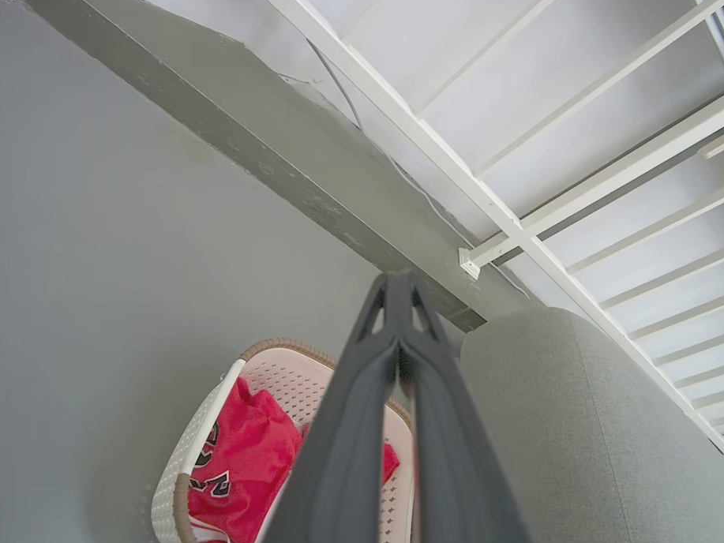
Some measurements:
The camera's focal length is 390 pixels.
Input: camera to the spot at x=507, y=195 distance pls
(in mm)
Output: Depth: 1070 mm.
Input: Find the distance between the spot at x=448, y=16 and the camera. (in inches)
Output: Estimated at 31.6 in.
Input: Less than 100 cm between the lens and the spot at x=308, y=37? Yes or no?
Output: yes
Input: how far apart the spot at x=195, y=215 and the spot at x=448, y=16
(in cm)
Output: Somewhere around 67.7 cm.
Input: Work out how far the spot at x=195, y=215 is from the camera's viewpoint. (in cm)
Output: It's 59.2 cm away.
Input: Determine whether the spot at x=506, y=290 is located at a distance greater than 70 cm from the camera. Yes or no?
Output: yes
